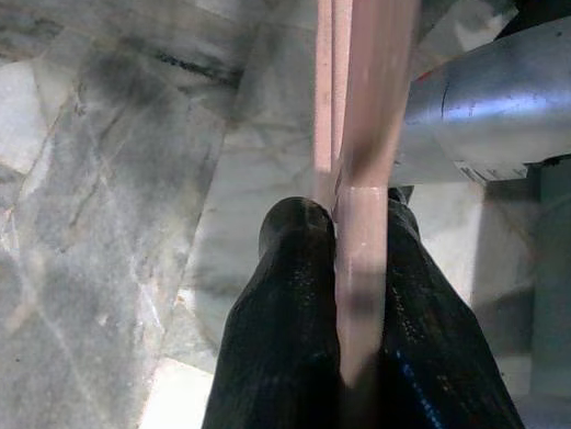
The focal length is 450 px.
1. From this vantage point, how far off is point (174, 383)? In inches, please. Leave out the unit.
29.7
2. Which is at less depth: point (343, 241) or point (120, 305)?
point (343, 241)
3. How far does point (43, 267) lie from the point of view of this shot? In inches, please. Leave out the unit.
30.5
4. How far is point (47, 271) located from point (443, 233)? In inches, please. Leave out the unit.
28.8
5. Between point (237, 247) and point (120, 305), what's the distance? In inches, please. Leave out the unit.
8.7
